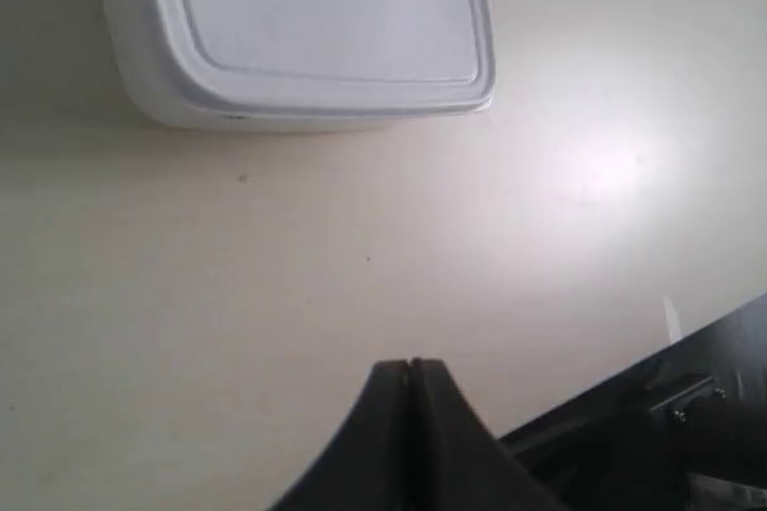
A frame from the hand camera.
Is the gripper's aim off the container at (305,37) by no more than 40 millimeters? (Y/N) N.
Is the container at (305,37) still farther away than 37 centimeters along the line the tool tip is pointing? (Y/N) N.
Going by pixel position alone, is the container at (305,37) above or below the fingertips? Above.
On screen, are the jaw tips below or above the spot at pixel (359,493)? Above.
